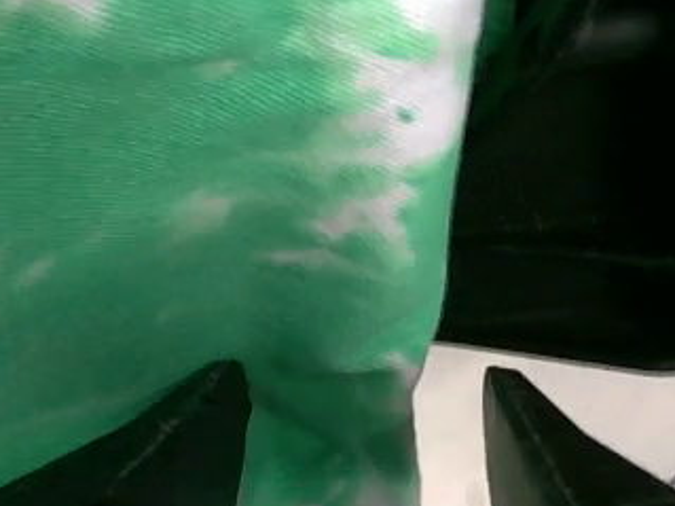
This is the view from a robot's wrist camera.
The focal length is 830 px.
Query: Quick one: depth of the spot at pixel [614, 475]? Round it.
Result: 9 centimetres
